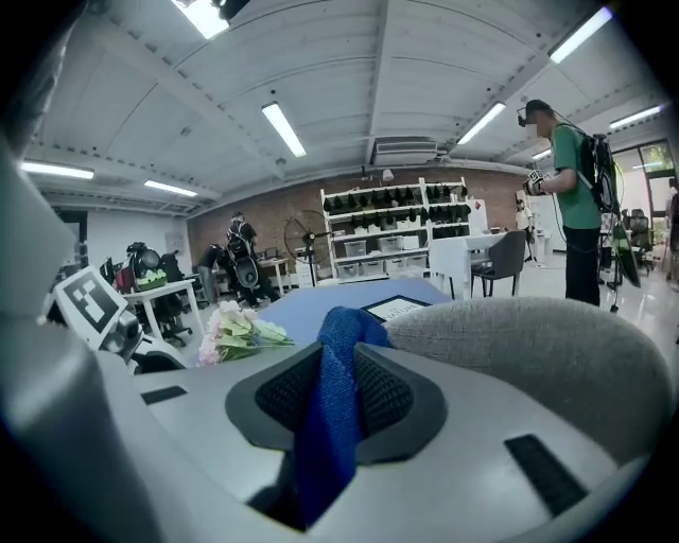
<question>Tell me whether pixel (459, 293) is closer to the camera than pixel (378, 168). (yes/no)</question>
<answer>yes</answer>
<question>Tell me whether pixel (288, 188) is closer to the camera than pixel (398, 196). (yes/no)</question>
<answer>no</answer>
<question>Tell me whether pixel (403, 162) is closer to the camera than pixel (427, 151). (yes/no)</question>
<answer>no</answer>
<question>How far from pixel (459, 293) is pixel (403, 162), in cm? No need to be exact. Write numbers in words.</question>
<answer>three hundred sixteen centimetres</answer>
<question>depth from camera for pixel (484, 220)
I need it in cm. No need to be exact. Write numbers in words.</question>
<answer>two hundred eighty-nine centimetres</answer>
